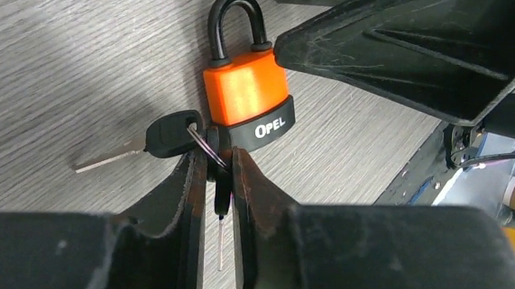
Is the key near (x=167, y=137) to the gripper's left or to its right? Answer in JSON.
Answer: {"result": "left"}
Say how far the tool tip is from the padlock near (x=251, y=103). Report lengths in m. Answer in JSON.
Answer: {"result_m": 0.028}
